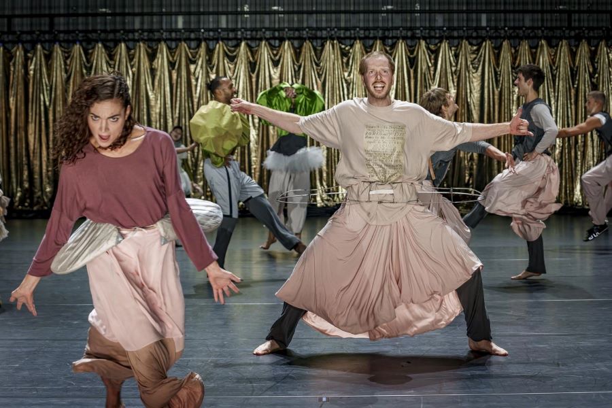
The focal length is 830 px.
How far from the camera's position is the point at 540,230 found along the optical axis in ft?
18.1

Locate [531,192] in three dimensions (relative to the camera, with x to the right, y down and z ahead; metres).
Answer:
(1.52, -0.08, 5.61)

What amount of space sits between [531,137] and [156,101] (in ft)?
22.2

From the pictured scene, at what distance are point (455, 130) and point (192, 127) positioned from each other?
2.73m

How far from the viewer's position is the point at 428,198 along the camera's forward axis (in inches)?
178

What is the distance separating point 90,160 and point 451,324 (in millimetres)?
2365

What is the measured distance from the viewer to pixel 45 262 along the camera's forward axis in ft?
8.16

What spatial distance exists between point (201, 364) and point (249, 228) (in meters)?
6.26

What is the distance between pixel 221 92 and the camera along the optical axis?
571cm

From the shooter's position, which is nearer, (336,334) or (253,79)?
(336,334)

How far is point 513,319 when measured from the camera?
4.32 meters

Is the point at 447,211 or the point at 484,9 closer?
the point at 447,211

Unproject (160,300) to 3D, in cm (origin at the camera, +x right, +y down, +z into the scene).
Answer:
(-44, 29, 252)

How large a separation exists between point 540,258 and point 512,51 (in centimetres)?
613

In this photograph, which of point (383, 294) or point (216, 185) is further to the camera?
point (216, 185)

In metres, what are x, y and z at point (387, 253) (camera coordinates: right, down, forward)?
(0.33, 0.20, 3.41)

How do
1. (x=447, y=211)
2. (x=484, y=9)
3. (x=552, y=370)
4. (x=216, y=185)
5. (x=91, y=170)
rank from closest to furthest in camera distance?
(x=91, y=170)
(x=552, y=370)
(x=447, y=211)
(x=216, y=185)
(x=484, y=9)

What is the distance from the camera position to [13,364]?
11.4 ft

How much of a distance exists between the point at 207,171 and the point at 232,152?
0.22 meters

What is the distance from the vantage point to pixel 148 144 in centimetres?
247

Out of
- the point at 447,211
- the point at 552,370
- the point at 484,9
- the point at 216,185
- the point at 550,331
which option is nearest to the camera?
the point at 552,370

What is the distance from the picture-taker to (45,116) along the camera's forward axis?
11500 millimetres

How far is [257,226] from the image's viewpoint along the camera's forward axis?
10070 millimetres
